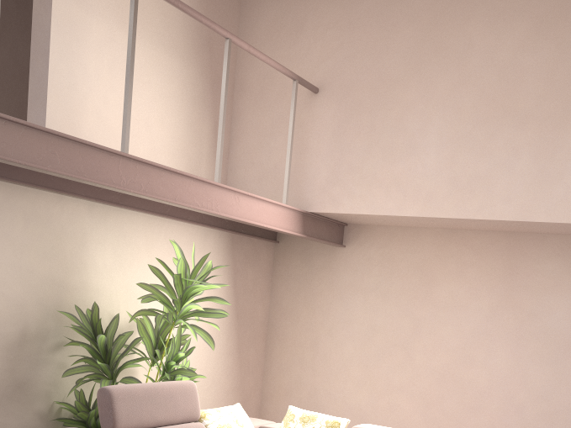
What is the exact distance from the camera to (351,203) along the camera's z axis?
6142 millimetres

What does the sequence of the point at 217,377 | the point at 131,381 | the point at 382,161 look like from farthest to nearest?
the point at 217,377
the point at 382,161
the point at 131,381

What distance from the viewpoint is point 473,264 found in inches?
246

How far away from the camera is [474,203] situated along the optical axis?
18.4ft

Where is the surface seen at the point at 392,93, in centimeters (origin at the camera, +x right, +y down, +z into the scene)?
(82, -89, 610)

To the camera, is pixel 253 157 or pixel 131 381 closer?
pixel 131 381

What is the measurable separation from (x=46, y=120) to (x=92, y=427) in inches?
76.5

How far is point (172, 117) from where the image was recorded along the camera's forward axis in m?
6.19

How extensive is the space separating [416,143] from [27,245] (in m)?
2.85

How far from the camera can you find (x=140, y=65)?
5.90 m

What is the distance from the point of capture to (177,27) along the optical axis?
6240 mm

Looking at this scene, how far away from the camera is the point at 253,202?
5679mm

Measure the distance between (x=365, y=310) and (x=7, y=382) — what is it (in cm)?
310

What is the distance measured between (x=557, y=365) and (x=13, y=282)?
3951 mm

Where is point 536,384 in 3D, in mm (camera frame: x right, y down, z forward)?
(1997, 1322, 5806)

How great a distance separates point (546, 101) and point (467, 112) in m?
0.57

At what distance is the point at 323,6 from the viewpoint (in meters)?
6.52

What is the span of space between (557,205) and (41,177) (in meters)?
3.38

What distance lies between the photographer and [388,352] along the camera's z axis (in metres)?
6.51

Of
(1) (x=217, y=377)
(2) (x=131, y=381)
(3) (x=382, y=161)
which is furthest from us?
(1) (x=217, y=377)

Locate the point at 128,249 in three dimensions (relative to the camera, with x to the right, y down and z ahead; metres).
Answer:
(-1.11, 0.26, 5.61)

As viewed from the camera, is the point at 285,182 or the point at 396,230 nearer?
the point at 285,182

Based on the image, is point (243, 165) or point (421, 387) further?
point (243, 165)
